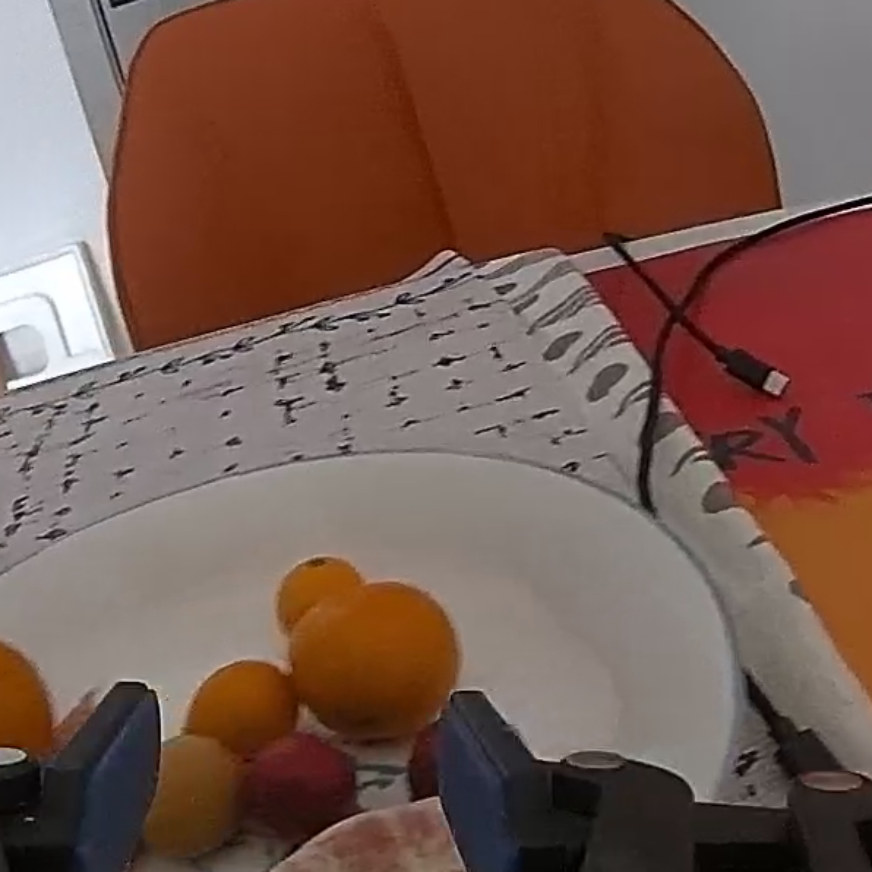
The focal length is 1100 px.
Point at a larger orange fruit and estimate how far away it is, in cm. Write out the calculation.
Location: (372, 656)
Edge pixels: (291, 674), (458, 650)
Apparent size = √((458 - 291)² + (674 - 650)²) = 169 px
True size ≈ 3.8 cm
Depth = focal length × true size / apparent size = 1100 × 3.8 / 169 = 24.7 cm
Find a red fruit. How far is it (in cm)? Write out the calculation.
Location: (299, 780)
Edge pixels: (249, 814), (347, 759)
Apparent size = √((347 - 249)² + (814 - 759)²) = 112 px
True size ≈ 2.4 cm
Depth = focal length × true size / apparent size = 1100 × 2.4 / 112 = 23.6 cm
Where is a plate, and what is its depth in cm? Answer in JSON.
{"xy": [591, 629], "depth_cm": 23.6}
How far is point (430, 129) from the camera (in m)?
0.783
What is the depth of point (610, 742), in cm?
21.1
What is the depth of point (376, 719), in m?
0.236
